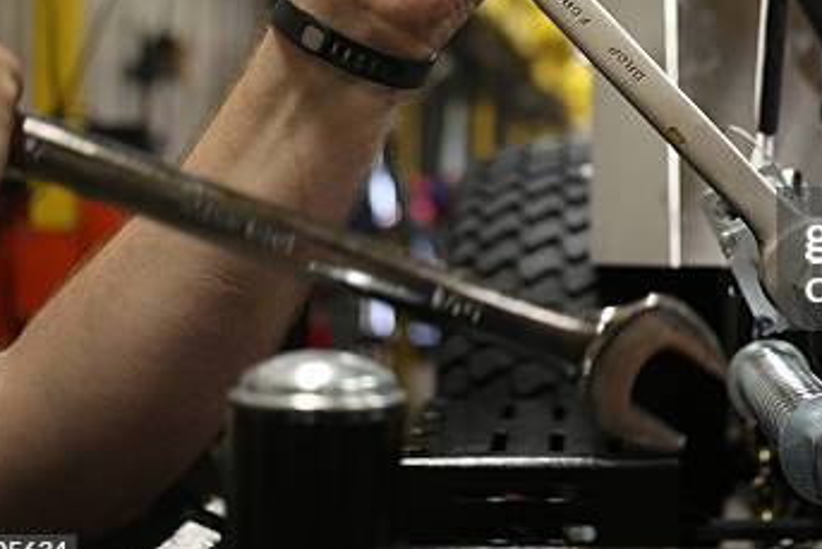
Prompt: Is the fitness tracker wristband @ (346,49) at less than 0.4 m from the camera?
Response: No.

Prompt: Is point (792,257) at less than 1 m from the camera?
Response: Yes.

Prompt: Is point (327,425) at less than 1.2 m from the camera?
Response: Yes.

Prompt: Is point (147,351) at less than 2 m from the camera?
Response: Yes.

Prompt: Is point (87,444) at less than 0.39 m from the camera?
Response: No.

